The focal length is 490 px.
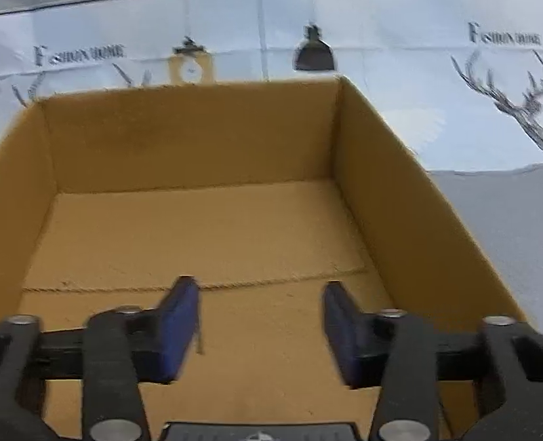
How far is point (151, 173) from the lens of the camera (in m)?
0.444

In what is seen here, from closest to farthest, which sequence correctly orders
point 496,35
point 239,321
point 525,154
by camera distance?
point 239,321 < point 525,154 < point 496,35

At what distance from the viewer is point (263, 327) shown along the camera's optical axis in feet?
1.064

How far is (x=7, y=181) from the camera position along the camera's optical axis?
0.328 meters

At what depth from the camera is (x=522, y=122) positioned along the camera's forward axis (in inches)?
24.19

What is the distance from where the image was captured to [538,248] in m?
0.418

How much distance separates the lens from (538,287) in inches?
14.84

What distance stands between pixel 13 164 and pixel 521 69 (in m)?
0.677

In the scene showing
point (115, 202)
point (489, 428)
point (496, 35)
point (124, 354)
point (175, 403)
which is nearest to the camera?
point (489, 428)

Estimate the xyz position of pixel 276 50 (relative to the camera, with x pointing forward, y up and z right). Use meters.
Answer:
(0.628, 0.228, 0.007)

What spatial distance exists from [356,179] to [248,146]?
0.104 metres

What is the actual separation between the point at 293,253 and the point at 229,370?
0.389 ft

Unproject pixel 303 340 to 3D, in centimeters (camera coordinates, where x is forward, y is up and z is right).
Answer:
(31.4, -7.9, 2.1)

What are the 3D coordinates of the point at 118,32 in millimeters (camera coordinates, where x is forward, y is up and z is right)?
(602, 252, -207)

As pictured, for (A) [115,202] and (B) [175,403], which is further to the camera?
(A) [115,202]

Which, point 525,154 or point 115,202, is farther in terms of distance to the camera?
point 525,154

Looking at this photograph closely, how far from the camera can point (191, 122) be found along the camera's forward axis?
0.417 metres

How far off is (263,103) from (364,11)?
309mm

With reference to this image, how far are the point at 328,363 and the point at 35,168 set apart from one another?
0.286 m

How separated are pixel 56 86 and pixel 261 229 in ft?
1.306

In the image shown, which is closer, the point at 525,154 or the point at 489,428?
the point at 489,428

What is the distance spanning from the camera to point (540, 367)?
0.252 ft

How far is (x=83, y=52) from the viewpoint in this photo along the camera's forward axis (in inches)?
23.79
